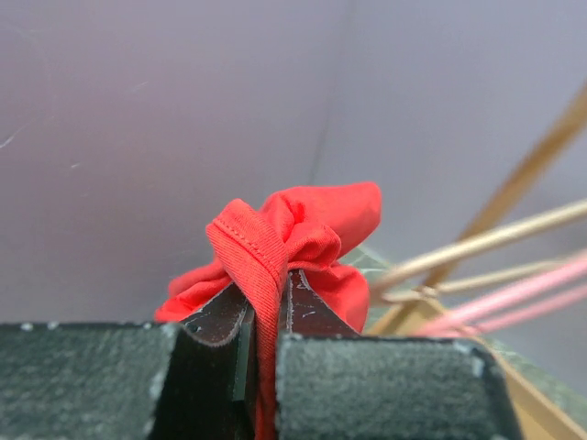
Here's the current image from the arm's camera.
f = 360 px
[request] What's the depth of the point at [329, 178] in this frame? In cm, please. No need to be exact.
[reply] 73 cm.
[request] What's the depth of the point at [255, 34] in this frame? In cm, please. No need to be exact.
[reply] 38 cm.
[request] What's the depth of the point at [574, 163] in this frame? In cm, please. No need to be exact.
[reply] 45 cm.
